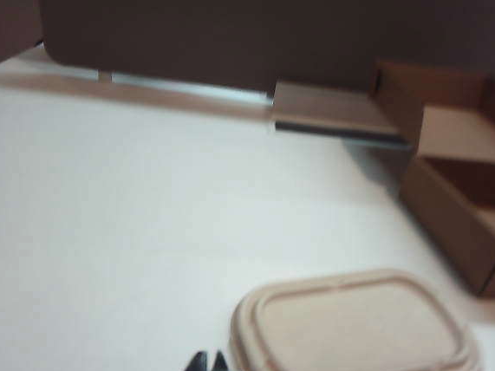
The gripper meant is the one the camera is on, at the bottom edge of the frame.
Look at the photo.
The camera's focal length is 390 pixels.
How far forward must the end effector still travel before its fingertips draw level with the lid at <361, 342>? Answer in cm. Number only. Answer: 14.1
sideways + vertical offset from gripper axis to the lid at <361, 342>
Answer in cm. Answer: right 9.0; down 14.6
